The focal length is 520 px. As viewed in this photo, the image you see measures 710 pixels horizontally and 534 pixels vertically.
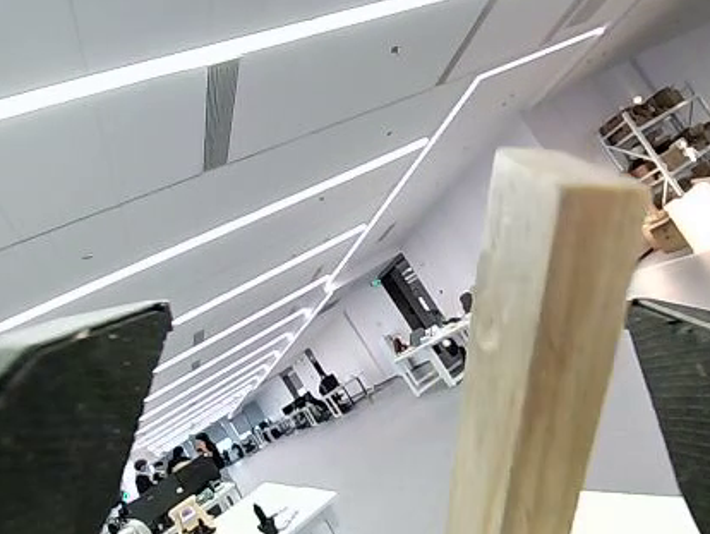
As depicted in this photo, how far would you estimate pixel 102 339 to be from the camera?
0.261ft

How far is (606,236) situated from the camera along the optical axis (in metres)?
0.070

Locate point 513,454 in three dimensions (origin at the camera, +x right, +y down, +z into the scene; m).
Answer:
(0.024, 0.028, 0.077)

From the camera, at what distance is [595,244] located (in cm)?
7.1

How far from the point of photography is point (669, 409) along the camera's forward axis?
8.1 centimetres

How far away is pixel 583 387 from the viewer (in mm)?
71

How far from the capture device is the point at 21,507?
0.067 meters

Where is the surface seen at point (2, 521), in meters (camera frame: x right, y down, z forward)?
(-0.042, 0.030, 0.064)

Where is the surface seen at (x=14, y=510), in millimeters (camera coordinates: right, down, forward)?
(-42, 30, 66)

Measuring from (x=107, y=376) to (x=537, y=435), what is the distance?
0.065m

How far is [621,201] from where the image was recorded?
2.71 inches

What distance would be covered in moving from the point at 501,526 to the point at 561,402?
2.8 centimetres

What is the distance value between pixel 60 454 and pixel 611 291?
0.256ft

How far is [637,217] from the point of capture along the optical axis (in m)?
0.070

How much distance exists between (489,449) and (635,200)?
0.047m

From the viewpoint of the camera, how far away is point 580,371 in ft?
0.229
